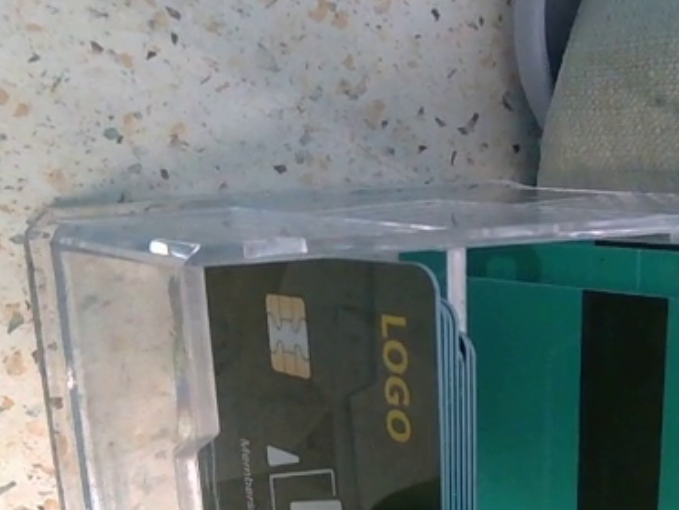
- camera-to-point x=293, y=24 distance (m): 0.13
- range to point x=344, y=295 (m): 0.09
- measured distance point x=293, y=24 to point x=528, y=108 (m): 0.05
